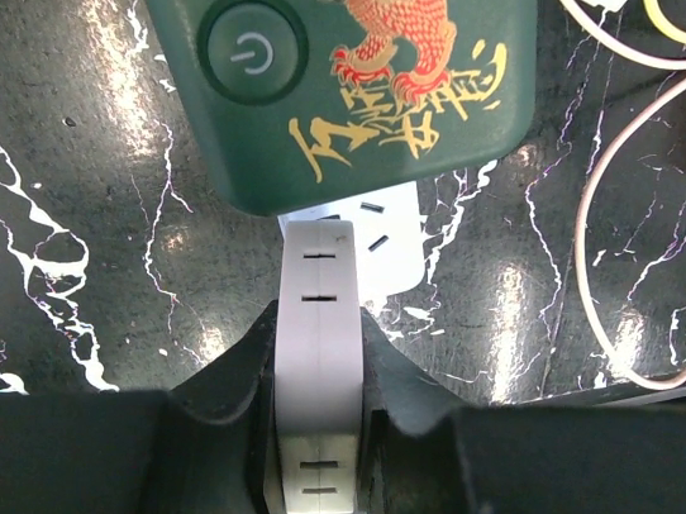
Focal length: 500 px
Operator: Please identify which of pixel (294,381) and pixel (638,252) is nearest the camera.
Robot: pixel (294,381)
Operator: How far away does pixel (537,143) sit from the point where this was shot in centimetres? Roughly is fine.
Robot: 18
Operator: is the camera less than 8 cm away from pixel (299,263)
Reply YES or NO.
Robot: NO.
